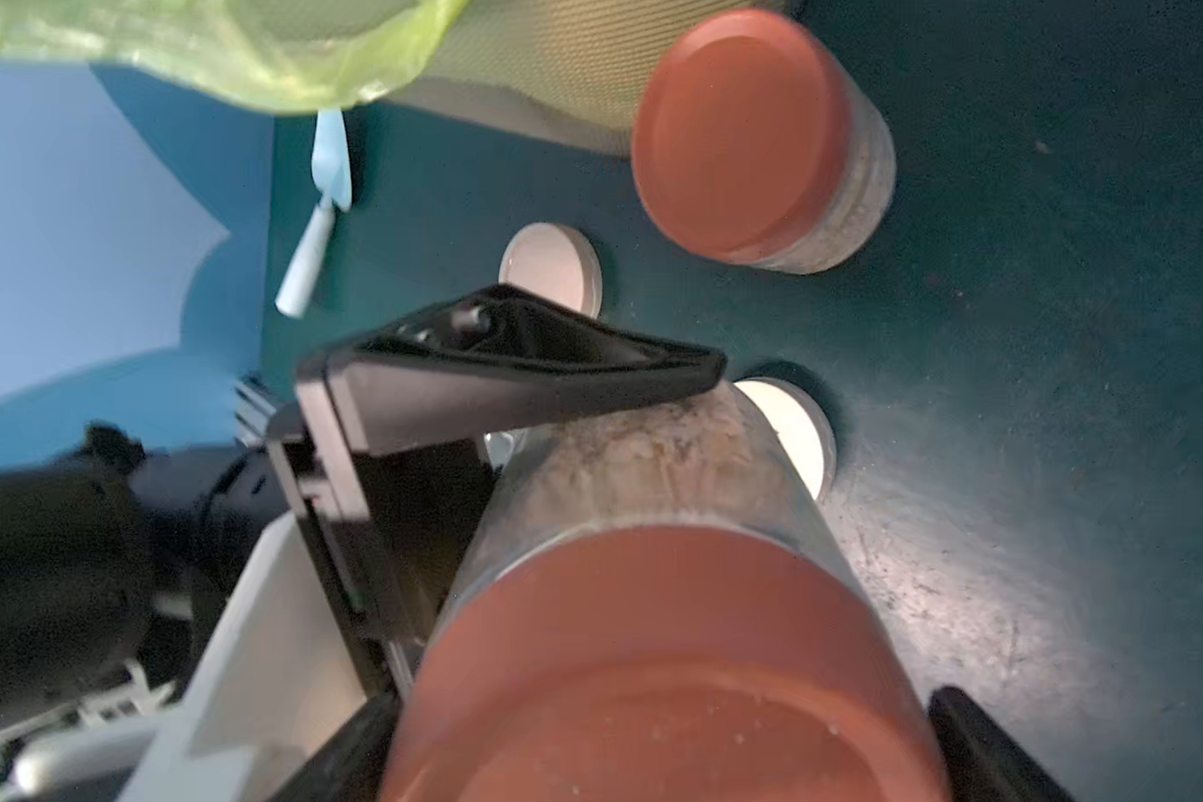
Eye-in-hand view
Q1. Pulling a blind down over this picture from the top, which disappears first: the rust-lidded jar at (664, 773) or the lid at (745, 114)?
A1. the lid

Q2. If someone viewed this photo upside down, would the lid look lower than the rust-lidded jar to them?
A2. yes

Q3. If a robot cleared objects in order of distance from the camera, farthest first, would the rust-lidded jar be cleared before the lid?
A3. no

